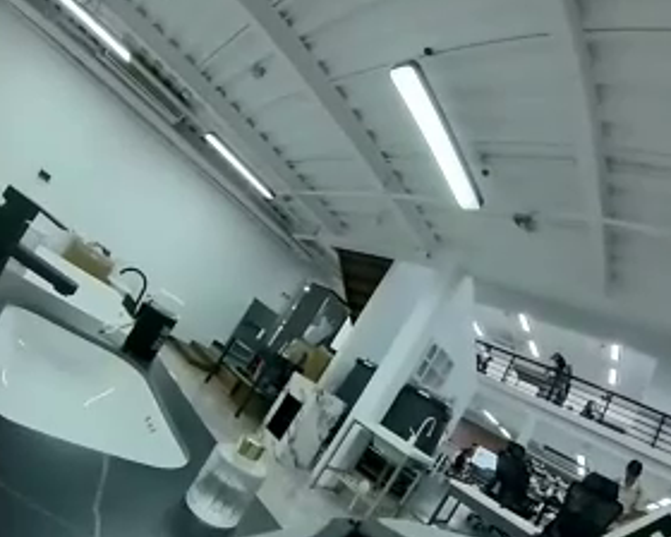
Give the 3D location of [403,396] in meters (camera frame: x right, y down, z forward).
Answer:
(0.708, 1.313, 3.532)

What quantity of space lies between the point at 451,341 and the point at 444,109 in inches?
139.50

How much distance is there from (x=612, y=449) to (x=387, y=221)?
520.5 centimetres

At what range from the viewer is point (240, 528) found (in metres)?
0.344

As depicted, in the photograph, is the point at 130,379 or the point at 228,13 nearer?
the point at 130,379

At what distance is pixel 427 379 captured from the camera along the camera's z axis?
4954mm

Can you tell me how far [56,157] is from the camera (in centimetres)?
437.0

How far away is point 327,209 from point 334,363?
222.1 cm

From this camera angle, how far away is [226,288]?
19.248 feet

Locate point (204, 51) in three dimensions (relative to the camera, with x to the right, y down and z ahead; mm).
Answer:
(-1348, -2300, 3572)

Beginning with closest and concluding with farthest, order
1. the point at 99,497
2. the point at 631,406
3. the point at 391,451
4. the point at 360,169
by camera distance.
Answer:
the point at 99,497 → the point at 391,451 → the point at 360,169 → the point at 631,406

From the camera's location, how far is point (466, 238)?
149.98 inches

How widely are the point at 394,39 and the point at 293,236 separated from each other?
3.856 m

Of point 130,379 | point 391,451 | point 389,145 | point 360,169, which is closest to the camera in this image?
point 130,379

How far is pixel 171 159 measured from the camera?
5233 mm

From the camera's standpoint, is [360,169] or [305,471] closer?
[305,471]

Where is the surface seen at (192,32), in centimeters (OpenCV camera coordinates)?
(-141.6, -241.3, 336.8)

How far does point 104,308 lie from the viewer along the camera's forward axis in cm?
209.3

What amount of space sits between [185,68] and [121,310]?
3.015 metres

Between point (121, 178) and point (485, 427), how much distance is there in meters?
6.820

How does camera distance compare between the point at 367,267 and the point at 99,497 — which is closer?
the point at 99,497

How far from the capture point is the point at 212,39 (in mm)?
3329

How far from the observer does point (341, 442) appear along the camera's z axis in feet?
10.290
